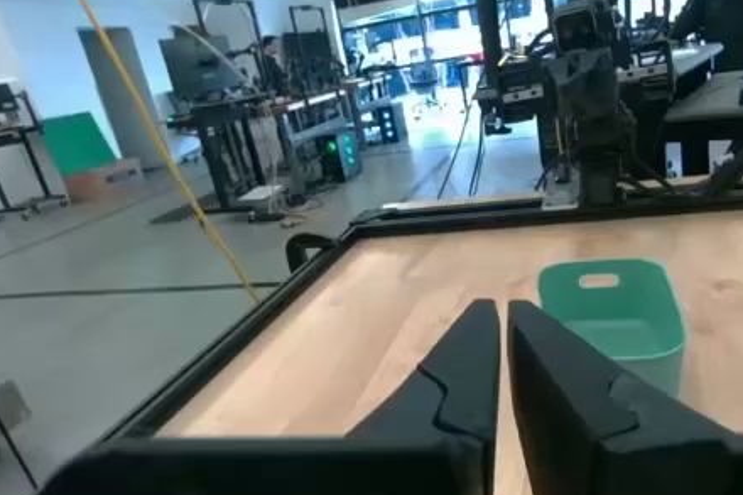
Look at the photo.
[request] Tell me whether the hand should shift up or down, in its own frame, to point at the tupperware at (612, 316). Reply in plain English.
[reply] For pointing at the tupperware at (612, 316), the required vertical shift in the tool frame is down.
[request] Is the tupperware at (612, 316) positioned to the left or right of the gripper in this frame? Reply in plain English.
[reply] To center on the tupperware at (612, 316), the arm must translate right.
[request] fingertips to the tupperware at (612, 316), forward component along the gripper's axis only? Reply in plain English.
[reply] To be level with the tupperware at (612, 316), the gripper must still advance 320 millimeters.
